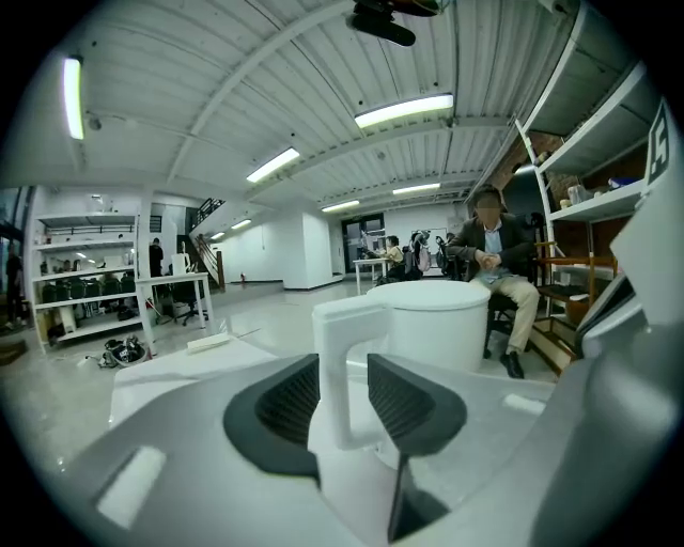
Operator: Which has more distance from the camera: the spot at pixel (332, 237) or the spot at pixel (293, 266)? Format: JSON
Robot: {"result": "spot at pixel (332, 237)"}
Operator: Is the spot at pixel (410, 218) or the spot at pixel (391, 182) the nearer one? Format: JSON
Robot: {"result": "spot at pixel (391, 182)"}
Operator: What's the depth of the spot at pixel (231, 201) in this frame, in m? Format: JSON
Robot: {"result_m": 3.41}
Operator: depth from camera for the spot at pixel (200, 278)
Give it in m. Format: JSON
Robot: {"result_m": 1.47}
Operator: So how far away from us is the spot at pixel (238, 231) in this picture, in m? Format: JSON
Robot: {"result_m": 5.45}
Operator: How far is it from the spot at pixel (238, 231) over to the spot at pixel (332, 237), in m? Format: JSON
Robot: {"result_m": 3.66}
